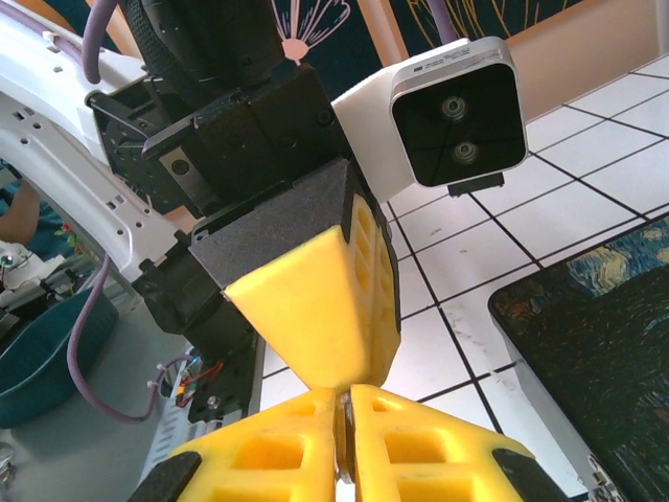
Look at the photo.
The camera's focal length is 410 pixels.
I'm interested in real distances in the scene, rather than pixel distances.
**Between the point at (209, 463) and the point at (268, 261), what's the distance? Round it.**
Around 0.06 m

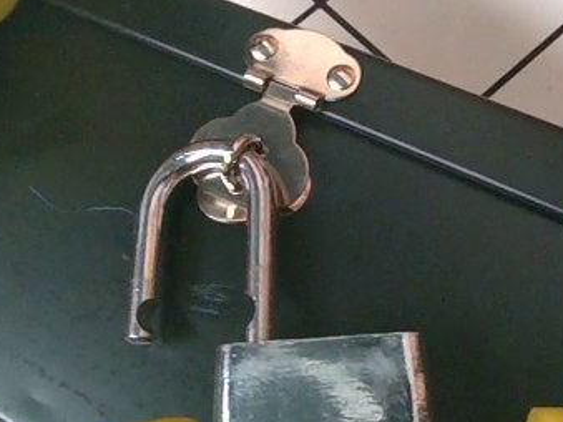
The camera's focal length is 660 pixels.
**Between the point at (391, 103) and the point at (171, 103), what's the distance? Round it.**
Around 0.04 m

